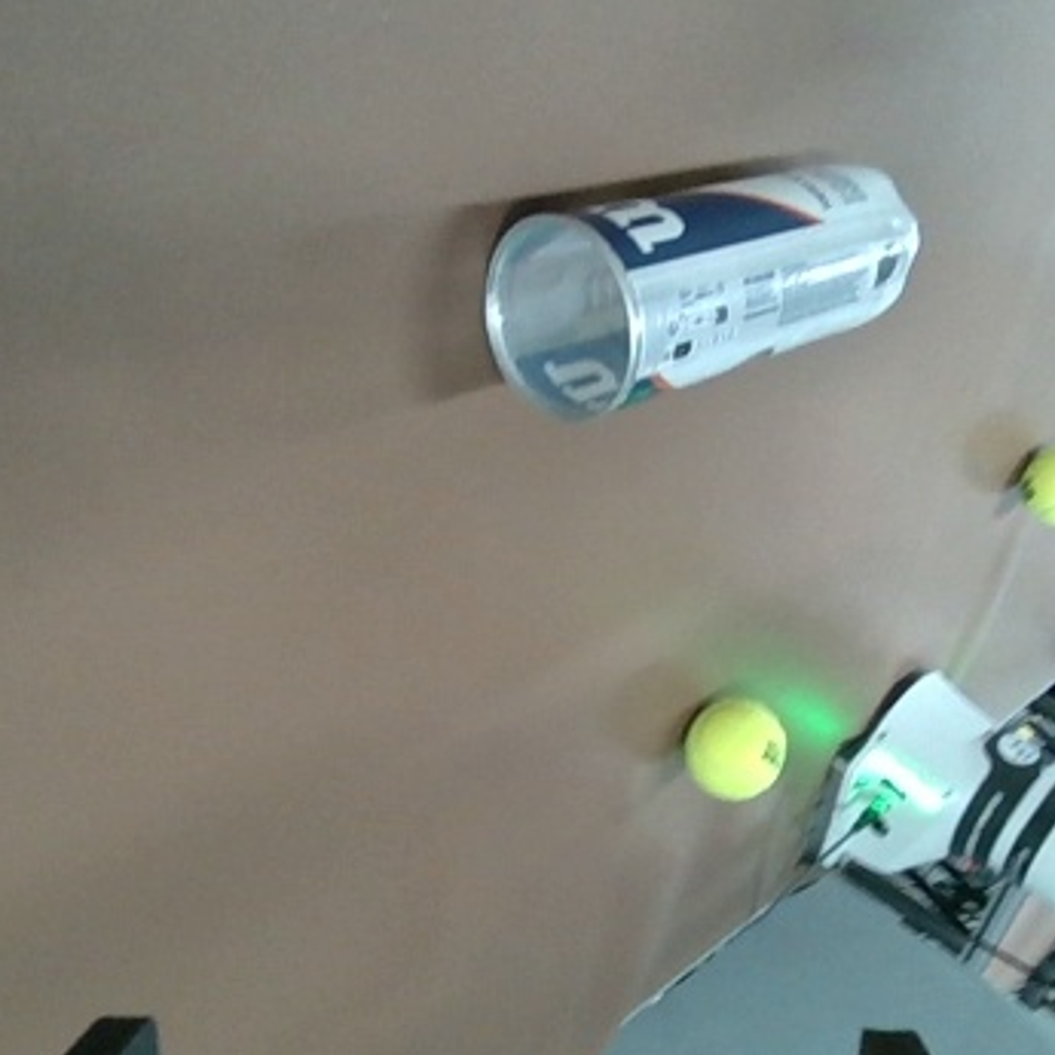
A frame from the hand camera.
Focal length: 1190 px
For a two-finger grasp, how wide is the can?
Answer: Around 0.067 meters across.
